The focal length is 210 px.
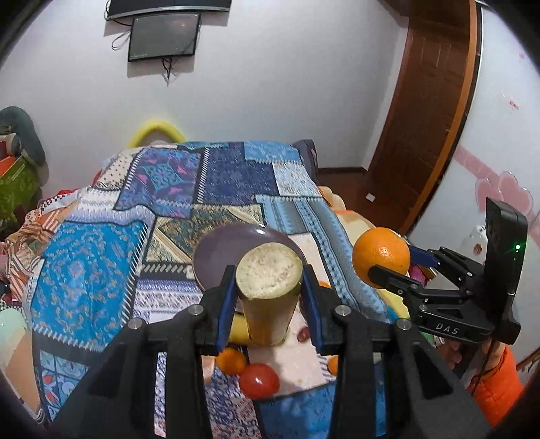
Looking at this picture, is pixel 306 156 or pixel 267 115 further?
pixel 306 156

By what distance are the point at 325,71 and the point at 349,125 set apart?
24.41 inches

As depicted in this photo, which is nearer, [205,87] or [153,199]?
[153,199]

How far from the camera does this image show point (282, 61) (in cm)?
113.0

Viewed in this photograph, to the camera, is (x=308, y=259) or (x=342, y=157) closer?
(x=308, y=259)

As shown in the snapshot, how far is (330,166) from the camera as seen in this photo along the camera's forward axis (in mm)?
2013

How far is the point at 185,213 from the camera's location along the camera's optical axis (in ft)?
1.42

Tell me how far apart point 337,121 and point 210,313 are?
1.95 metres

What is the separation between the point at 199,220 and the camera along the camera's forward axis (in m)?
0.43

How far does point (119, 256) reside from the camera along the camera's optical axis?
0.29 meters

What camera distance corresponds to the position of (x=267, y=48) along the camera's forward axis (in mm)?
1029

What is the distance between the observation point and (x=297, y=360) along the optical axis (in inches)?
9.20

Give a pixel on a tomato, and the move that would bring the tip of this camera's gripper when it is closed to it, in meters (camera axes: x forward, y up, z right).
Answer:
[259, 381], offset (0.048, -0.147, -0.013)

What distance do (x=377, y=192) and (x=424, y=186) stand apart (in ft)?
1.75

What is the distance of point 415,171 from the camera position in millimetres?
1634

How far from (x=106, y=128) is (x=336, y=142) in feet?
6.26

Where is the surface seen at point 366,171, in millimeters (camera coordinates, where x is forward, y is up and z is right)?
(2229, 548, 1135)

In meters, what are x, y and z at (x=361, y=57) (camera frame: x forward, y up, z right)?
(1.289, 1.408, 0.798)
